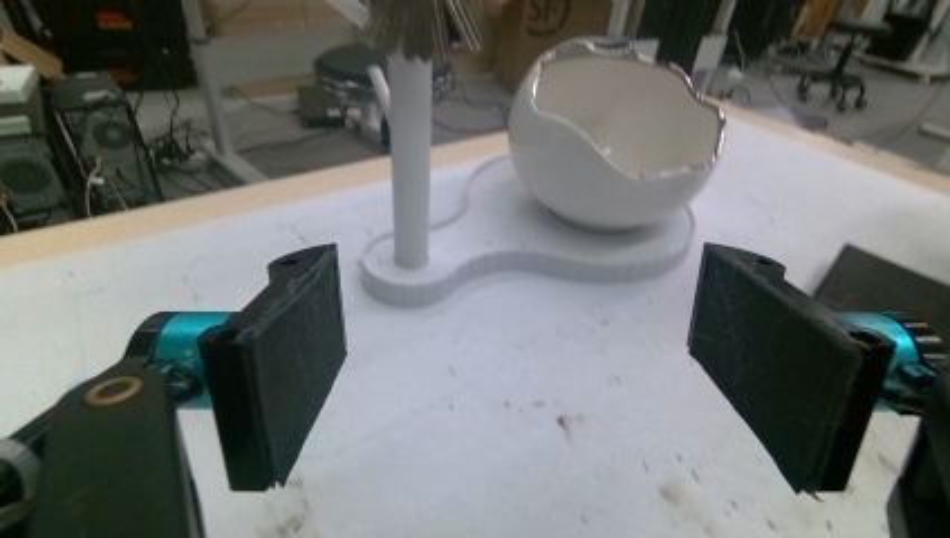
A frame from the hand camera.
Looking at the picture, what's the actual width of the white bowl? Round it.
about 12 centimetres

